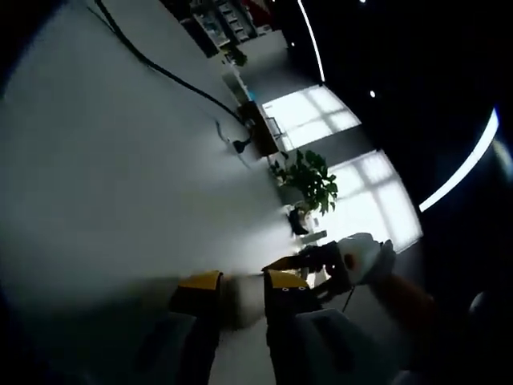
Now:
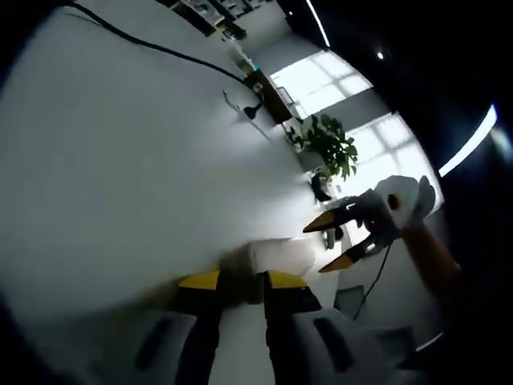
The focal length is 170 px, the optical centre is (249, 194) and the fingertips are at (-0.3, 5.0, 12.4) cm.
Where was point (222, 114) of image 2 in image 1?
[212, 144]
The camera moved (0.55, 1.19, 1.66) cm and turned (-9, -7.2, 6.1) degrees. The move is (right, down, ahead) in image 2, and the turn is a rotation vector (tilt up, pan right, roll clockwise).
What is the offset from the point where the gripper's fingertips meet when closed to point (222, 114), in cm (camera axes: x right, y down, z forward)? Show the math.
Match in image 1: (212, 144)
Lens distortion: small
Corrected for the turn = (212, 144) rotated by (9, 7.2, -6.1) degrees = (226, 118)
Parallax in x = 226 - 222 = 4 px, too small to triangulate
Depth ≈ 28.0 cm
Right of the camera ≈ -4.9 cm
Down from the camera ≈ -14.4 cm
From the fingertips = (right, down, depth) - fingertips = (-4.9, -14.4, 28.0) - (-0.3, 5.0, 12.4) = (-4.6, -19.4, 15.6) cm
Between the fingers? no
